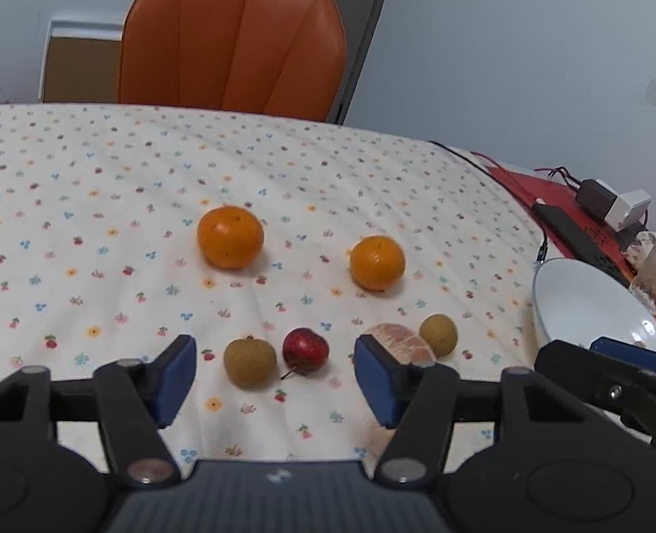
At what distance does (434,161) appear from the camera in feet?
1.79

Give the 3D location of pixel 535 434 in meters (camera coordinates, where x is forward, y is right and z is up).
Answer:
(0.068, 0.038, -0.031)

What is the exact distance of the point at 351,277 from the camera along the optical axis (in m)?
0.32

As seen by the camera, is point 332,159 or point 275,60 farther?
point 275,60

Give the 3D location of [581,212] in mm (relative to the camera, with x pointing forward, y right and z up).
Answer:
(627, 426, 81)

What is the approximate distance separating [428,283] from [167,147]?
0.872 ft

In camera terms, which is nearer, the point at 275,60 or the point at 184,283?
the point at 184,283

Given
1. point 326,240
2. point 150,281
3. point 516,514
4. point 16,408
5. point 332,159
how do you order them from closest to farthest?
point 516,514, point 16,408, point 150,281, point 326,240, point 332,159

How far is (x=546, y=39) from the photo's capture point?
0.96 metres

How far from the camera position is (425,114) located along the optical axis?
1.50 m

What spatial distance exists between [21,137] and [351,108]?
72.63 inches

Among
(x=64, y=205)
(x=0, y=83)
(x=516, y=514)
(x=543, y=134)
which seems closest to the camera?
(x=516, y=514)

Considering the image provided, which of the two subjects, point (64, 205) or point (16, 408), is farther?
point (64, 205)

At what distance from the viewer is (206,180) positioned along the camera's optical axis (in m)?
0.36

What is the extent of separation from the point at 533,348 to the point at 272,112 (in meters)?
0.79

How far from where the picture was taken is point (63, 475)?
0.05 metres

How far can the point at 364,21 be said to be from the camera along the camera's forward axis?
5.727ft

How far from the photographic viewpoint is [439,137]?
1.43 meters

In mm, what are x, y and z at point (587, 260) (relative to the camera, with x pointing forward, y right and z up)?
(469, 324, 3)

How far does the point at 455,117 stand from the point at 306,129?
1014 millimetres

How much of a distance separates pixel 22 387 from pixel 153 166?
308 millimetres

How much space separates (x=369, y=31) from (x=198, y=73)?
1230 millimetres

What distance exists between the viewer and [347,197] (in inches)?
16.00
